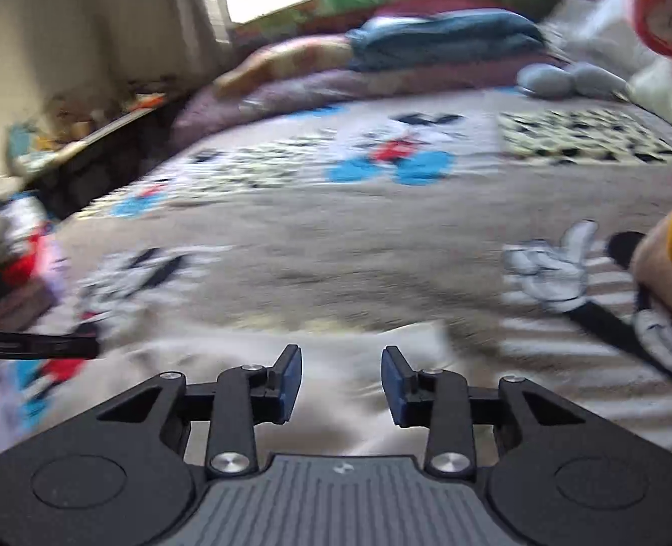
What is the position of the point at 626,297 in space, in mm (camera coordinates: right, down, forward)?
(202, 18, 203)

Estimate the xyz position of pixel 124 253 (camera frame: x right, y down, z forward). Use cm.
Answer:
(-33.3, -2.9, 52.3)

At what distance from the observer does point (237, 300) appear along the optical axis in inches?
12.95

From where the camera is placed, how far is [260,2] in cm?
137.3

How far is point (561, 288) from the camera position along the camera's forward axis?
23.3 centimetres

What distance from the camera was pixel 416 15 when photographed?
1.021 m

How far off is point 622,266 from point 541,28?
1.013m

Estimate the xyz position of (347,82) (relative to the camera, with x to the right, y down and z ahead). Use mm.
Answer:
(32, -557, 1001)

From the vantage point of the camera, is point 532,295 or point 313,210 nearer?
point 532,295

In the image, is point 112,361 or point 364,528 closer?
point 364,528

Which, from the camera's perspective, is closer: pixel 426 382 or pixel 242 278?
pixel 426 382

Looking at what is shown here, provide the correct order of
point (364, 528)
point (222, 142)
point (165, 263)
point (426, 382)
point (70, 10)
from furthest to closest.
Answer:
point (70, 10), point (222, 142), point (165, 263), point (426, 382), point (364, 528)

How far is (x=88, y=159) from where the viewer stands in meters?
1.691

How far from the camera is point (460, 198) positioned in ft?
1.223

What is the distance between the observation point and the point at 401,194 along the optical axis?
0.414 m

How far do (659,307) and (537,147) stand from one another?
12.61 inches

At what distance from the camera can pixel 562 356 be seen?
0.191 m

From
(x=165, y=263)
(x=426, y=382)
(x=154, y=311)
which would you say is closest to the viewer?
(x=426, y=382)

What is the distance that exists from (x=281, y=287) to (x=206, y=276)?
0.104m

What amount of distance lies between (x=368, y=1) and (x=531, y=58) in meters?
0.751

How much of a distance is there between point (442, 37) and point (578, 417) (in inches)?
42.44

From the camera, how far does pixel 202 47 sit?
143.2cm

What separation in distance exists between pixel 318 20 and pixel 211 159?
0.878 metres
